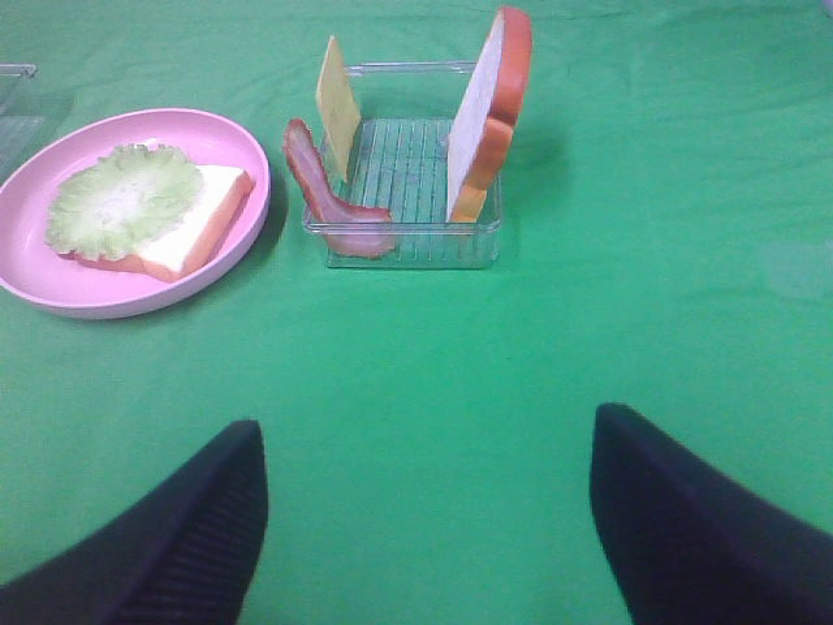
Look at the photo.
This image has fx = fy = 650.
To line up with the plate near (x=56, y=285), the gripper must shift left.
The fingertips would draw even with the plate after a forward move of 34.2 cm.
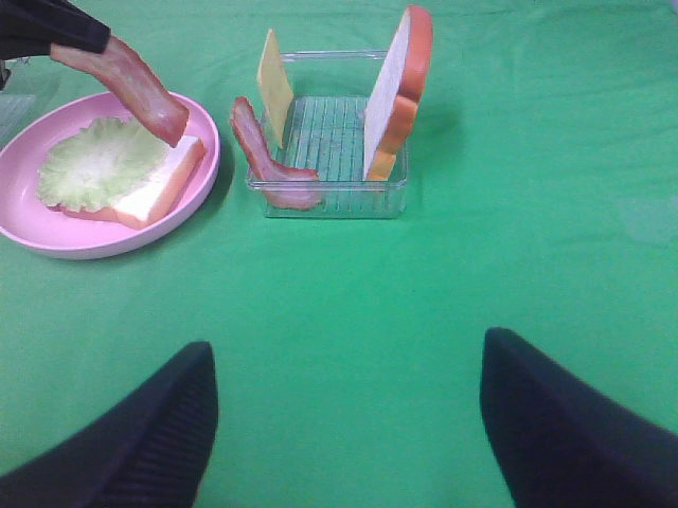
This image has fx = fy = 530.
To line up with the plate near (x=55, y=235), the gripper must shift left.
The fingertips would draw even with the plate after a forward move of 33.9 cm.
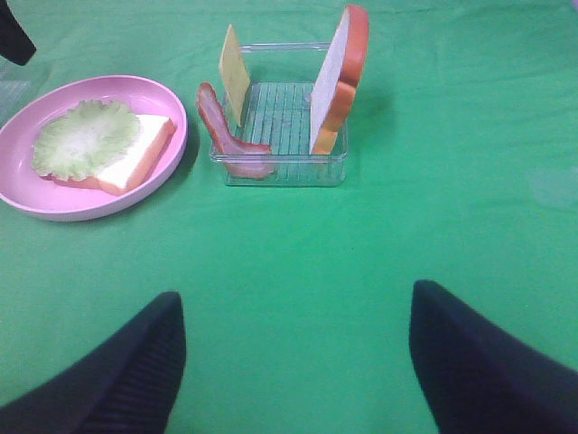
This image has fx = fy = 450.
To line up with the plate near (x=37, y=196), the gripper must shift left.
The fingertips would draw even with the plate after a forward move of 34.4 cm.
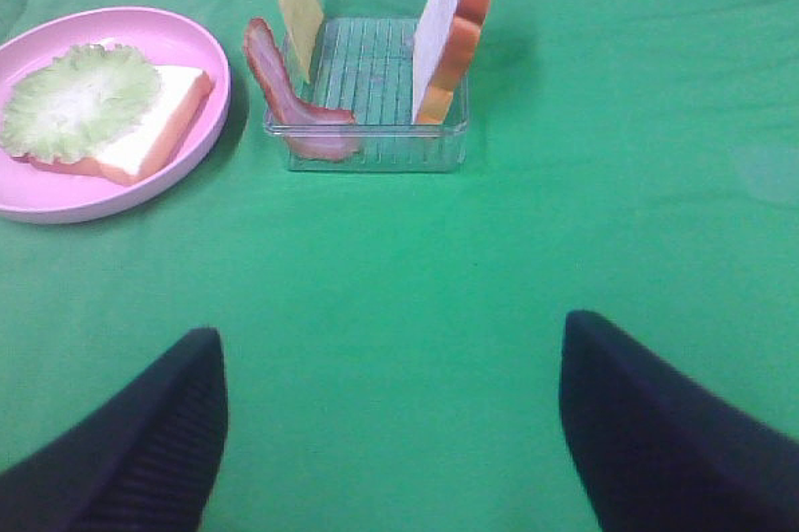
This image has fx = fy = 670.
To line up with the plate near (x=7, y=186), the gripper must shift left.
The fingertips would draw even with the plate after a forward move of 34.4 cm.
